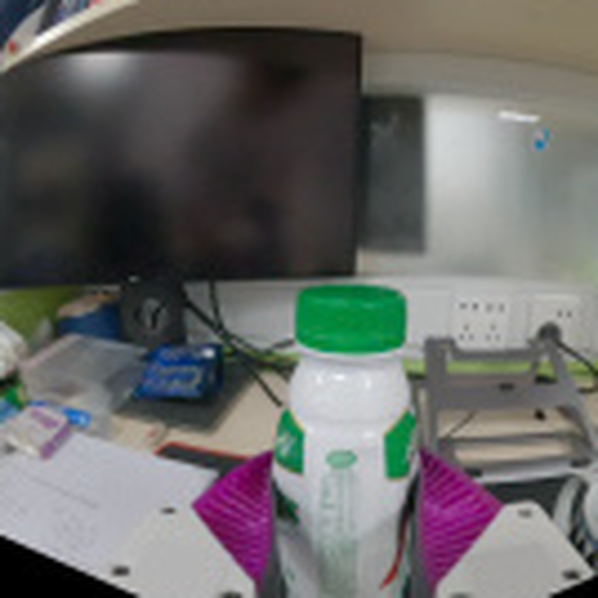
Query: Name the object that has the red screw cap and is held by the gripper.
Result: The cap is green; it's a bottle.
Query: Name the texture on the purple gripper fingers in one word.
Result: Ridged
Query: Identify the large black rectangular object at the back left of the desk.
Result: It is a computer monitor.
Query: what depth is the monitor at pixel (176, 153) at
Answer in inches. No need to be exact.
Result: 17 in.
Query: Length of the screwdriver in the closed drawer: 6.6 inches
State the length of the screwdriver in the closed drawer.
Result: 6.6 inches
